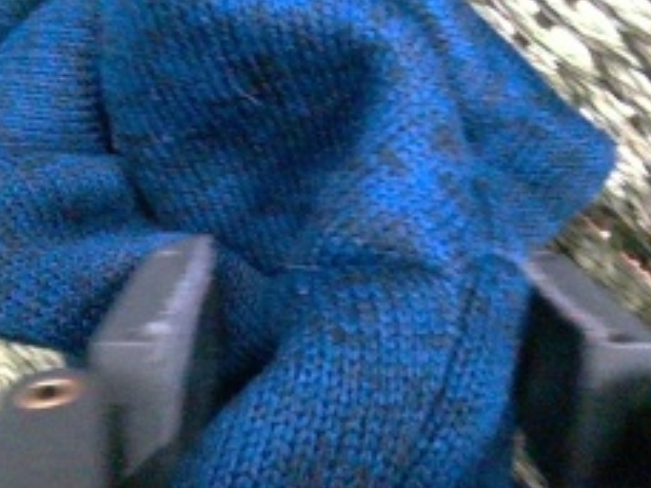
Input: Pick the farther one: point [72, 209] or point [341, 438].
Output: Point [72, 209].
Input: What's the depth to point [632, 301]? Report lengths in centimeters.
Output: Approximately 16.8 cm.
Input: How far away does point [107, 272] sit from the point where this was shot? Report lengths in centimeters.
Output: Approximately 9.4 cm.
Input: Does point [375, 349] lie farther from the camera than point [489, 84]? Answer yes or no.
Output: No.
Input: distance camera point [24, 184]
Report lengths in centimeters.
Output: Approximately 9.7 cm.
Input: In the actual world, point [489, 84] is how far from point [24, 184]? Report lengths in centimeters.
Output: Approximately 7.5 cm.
